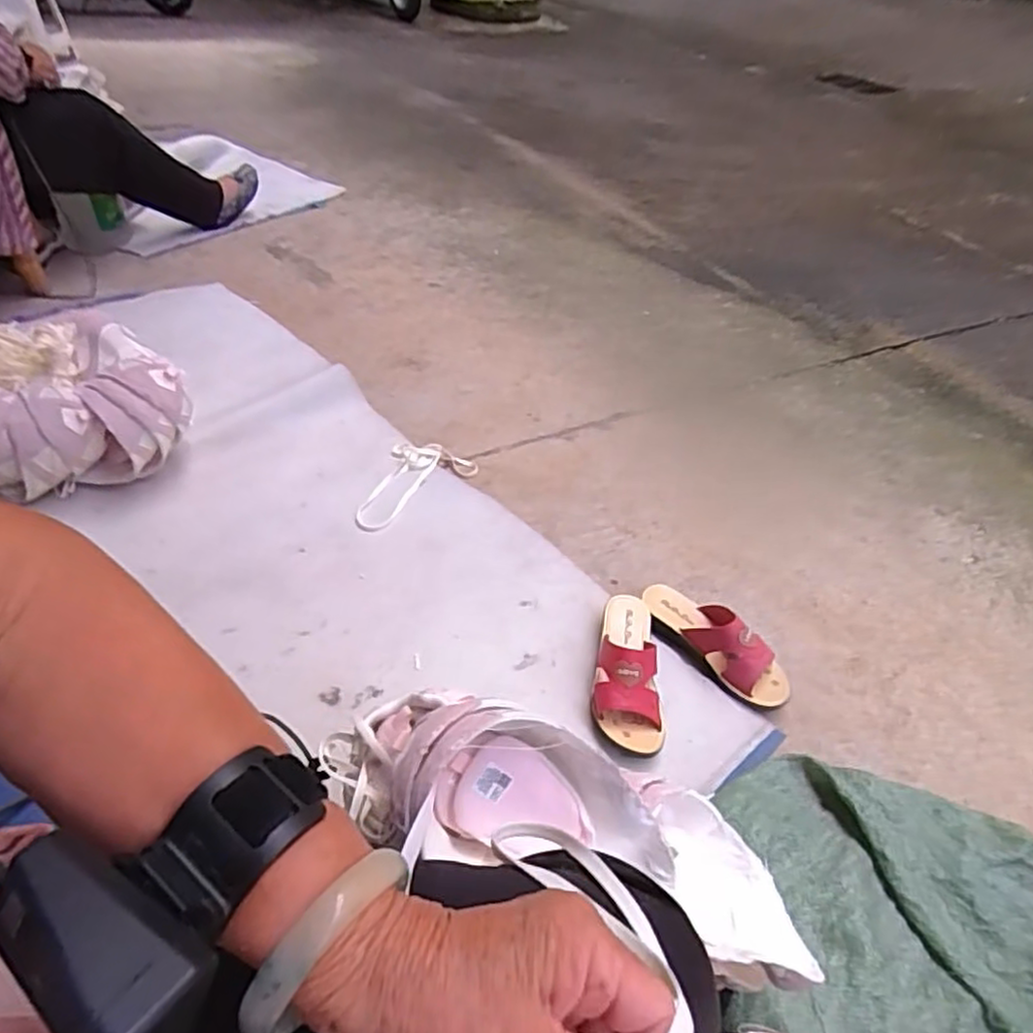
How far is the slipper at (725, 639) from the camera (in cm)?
91.7
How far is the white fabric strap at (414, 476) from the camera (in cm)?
115.0
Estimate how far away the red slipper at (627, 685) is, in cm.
88.2
